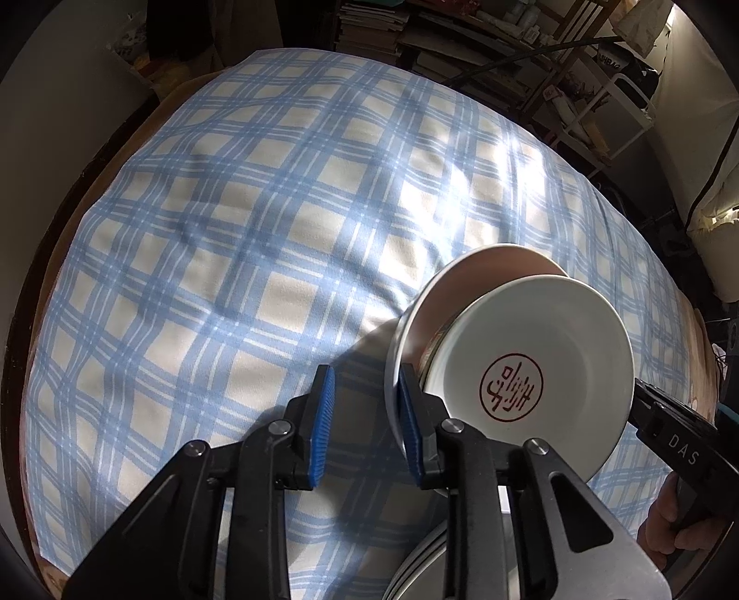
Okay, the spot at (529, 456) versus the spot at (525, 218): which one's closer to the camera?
The spot at (529, 456).

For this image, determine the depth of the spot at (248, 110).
207 mm.

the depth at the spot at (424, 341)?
128 mm.

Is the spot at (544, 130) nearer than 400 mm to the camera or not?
No.

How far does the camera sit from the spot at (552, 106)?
544 mm.

